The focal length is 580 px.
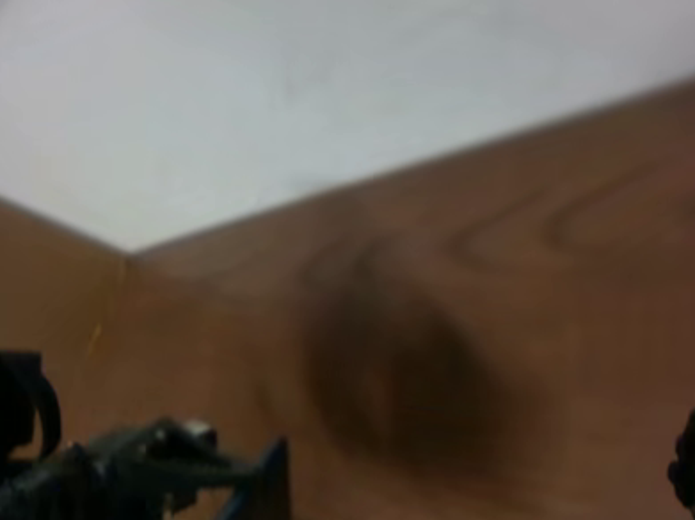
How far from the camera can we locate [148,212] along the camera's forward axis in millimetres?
841

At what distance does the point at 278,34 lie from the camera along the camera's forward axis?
0.453m

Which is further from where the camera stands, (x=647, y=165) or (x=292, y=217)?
(x=292, y=217)

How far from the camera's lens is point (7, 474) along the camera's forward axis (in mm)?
339

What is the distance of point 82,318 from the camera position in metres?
0.986

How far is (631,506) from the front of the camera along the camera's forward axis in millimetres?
320

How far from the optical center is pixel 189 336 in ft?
2.506

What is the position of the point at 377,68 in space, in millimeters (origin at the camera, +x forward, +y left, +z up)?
(461, -25, 153)

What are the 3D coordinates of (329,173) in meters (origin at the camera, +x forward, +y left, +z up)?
(0.628, 0.018, 0.094)

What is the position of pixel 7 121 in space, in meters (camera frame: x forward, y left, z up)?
(0.681, 0.393, 0.161)

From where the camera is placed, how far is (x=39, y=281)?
0.946 meters

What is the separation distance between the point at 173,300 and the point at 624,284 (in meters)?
0.636

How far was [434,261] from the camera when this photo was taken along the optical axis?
0.506 meters

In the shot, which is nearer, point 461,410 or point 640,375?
point 640,375

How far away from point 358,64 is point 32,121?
0.424 metres

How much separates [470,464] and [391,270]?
19.9 centimetres

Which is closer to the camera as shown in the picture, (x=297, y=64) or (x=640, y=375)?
(x=640, y=375)

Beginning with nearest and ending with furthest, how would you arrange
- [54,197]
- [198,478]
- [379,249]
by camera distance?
[198,478], [379,249], [54,197]

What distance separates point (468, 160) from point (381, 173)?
109 mm

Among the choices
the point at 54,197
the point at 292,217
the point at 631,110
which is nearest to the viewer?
the point at 631,110

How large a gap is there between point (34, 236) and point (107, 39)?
54.9 centimetres

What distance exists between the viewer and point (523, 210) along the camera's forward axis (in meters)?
0.460

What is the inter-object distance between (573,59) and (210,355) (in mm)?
515
